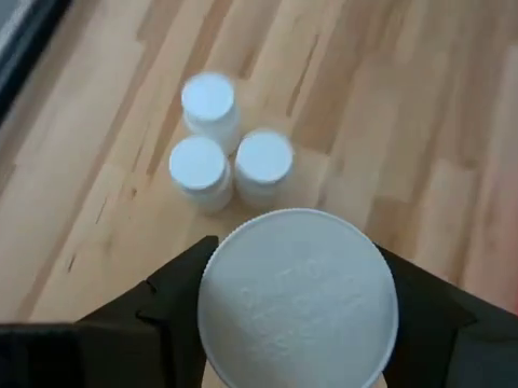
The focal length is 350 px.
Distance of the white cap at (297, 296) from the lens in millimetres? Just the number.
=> 80
